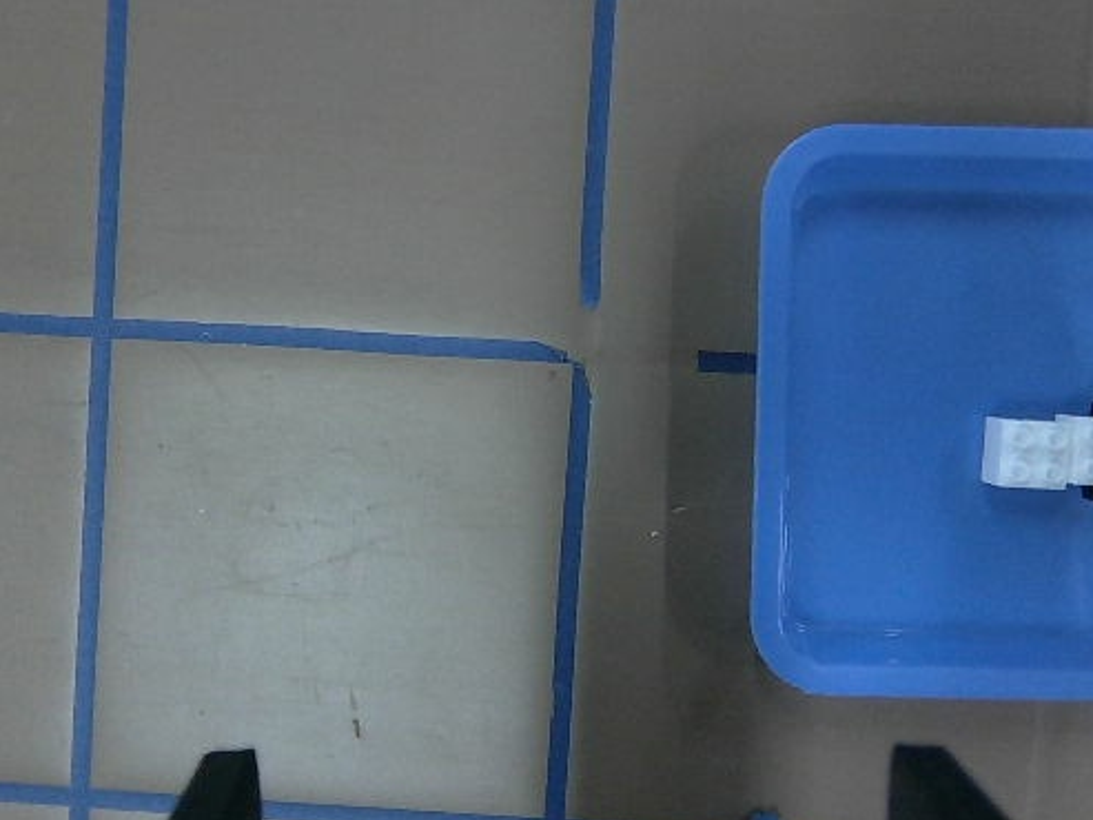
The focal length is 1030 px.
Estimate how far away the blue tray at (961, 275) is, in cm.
48.1
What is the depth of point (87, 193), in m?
0.516
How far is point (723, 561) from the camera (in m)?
0.514
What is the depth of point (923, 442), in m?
0.509
